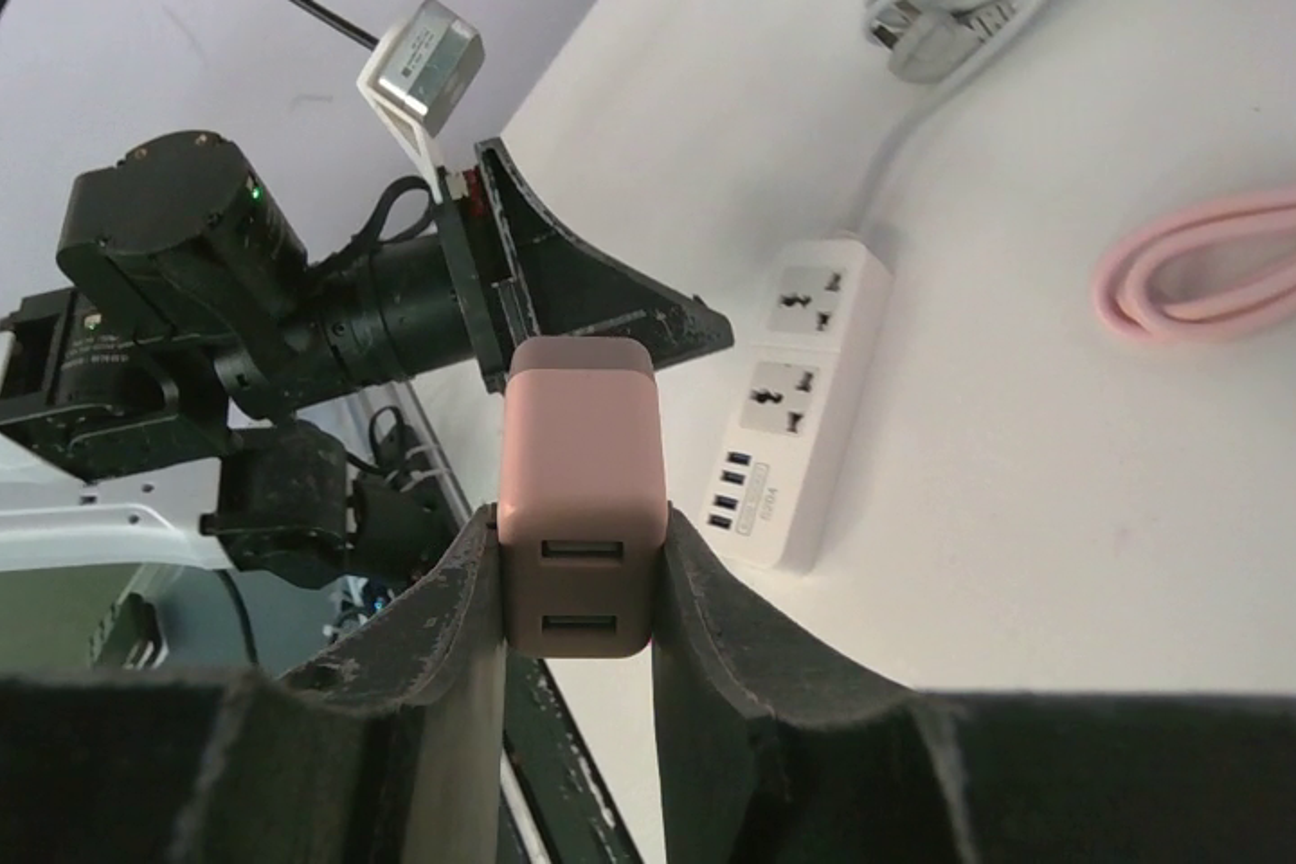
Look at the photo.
Under the rule 'ignore the brown plug adapter unless it is the nearer of it and the white power strip to the lens', is the brown plug adapter ignored?
Options: no | yes
=> no
When packing a bag, which of the brown plug adapter or the white power strip is the bulkier item to fit in?
Options: the white power strip | the brown plug adapter
=> the white power strip
Which fits the blank to make this true, farther from or closer to: 'the white power strip is ___ the camera than the brown plug adapter'?
Options: closer to | farther from
=> farther from
If the white power strip were used as a stand-in for the size of the brown plug adapter, would that underestimate or overestimate the size of the brown plug adapter?
Options: underestimate | overestimate
=> overestimate
